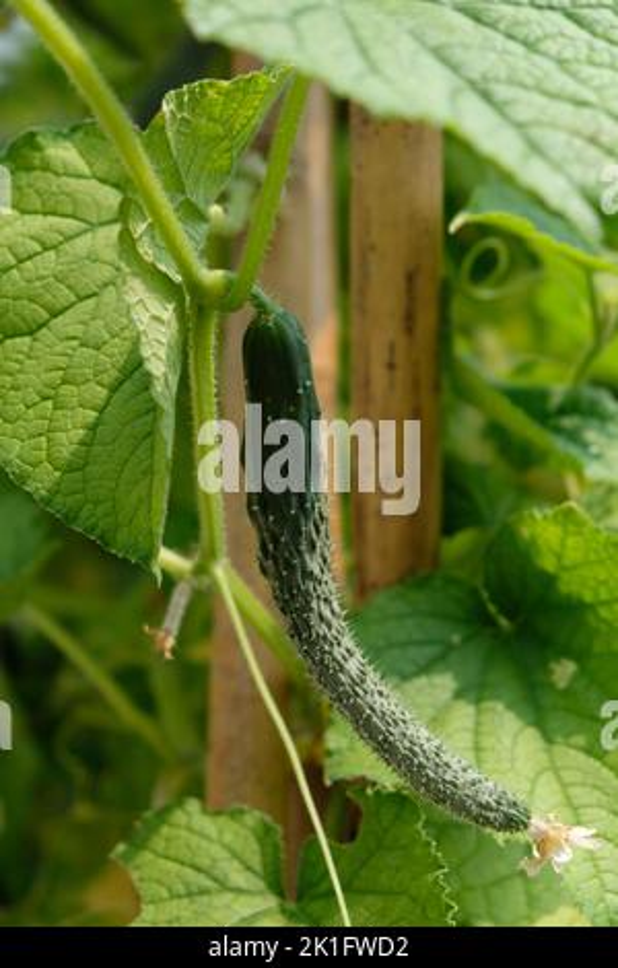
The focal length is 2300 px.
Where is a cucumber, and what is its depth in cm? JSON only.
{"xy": [322, 598], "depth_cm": 73.7}
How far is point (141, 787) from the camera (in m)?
1.104
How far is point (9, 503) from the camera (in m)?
0.990
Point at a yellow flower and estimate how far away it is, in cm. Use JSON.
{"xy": [555, 845], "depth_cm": 75.3}
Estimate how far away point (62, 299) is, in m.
0.739
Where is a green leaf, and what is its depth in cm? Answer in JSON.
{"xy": [252, 872], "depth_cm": 83.7}
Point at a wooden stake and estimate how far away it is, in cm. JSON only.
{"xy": [396, 330], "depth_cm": 87.3}
